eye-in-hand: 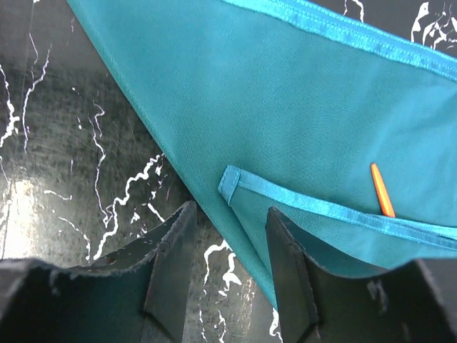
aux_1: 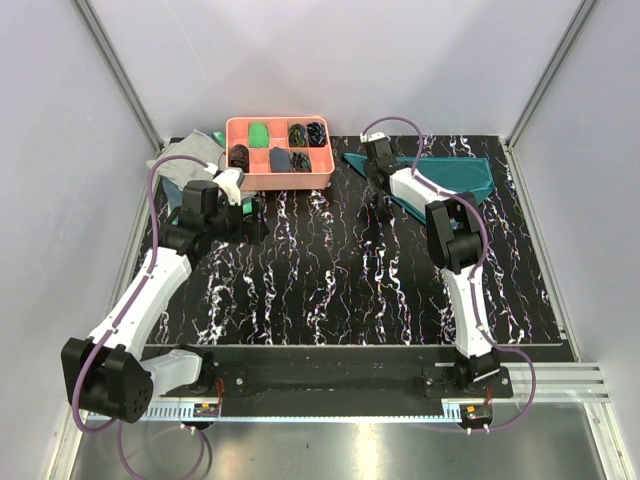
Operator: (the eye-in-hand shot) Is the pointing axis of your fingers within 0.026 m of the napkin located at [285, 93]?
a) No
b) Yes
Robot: a) No
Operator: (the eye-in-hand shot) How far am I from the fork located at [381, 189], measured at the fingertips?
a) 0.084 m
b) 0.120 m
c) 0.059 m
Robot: b) 0.120 m
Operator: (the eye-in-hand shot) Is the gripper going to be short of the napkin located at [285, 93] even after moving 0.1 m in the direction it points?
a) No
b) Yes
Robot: a) No
